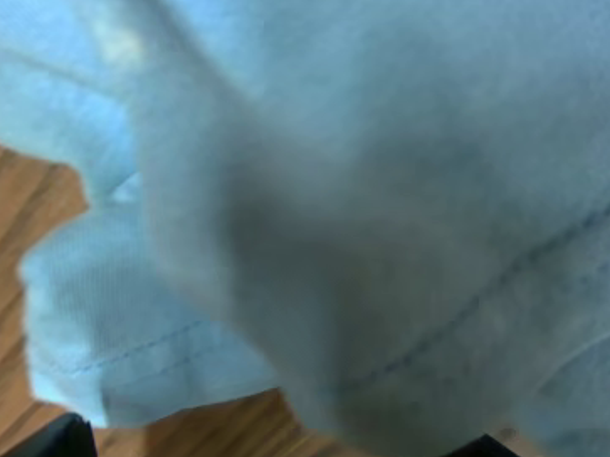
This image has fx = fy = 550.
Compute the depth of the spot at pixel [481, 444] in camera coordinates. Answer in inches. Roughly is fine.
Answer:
3 inches
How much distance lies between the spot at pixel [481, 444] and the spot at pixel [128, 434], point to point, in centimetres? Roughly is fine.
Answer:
8 centimetres
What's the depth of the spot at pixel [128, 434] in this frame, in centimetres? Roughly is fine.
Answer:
12 centimetres
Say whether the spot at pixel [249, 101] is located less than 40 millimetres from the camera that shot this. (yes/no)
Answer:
no
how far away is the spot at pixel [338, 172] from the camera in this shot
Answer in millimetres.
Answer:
84 millimetres
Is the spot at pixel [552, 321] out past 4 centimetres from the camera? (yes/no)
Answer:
yes
